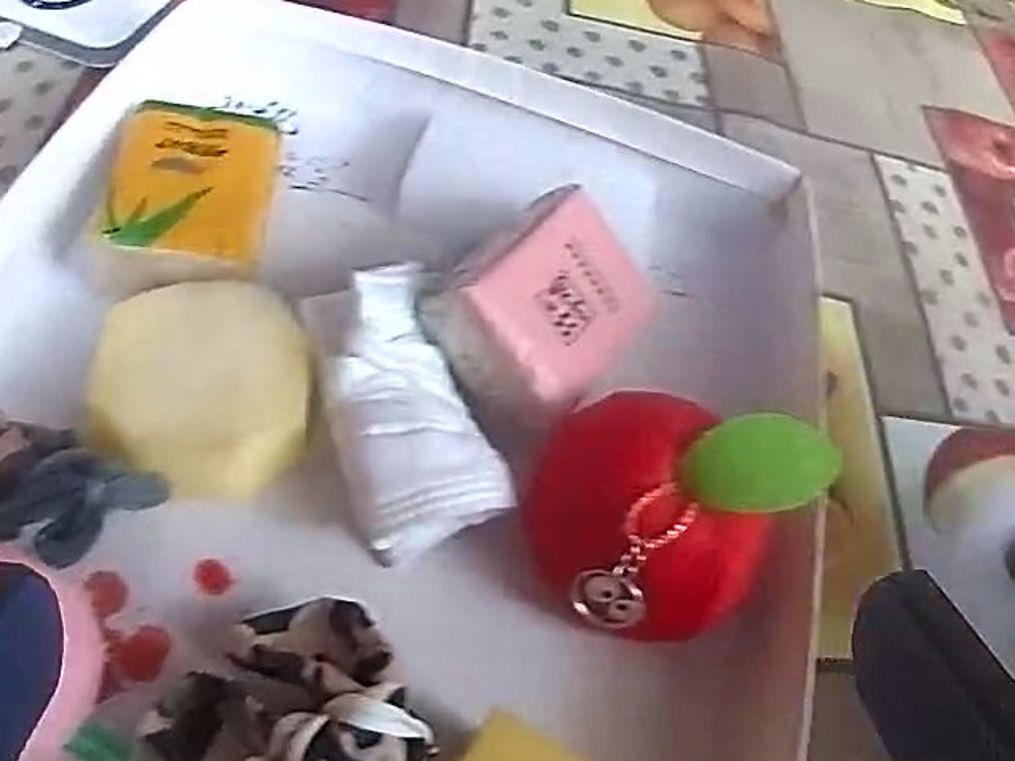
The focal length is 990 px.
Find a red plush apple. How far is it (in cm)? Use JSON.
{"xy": [648, 501], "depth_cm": 24.4}
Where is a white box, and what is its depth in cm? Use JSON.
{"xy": [418, 149], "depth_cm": 35.6}
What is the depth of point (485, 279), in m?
0.278
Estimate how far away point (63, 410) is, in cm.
27.8
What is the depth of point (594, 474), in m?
0.252
